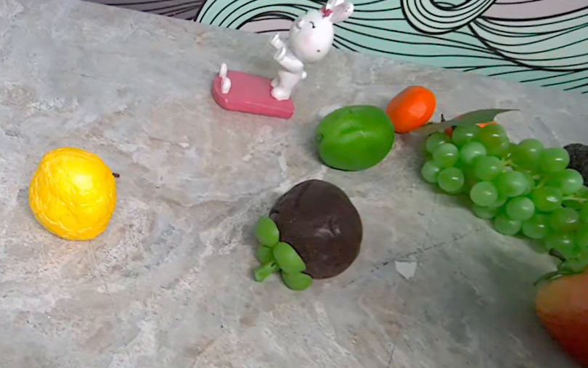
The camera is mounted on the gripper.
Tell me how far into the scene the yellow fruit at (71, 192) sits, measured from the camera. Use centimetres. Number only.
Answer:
26.9
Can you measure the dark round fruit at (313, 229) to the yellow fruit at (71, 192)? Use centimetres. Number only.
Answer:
14.9
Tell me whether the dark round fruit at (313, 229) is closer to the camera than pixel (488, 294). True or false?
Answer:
true
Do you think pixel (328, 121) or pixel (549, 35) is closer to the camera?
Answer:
pixel (328, 121)
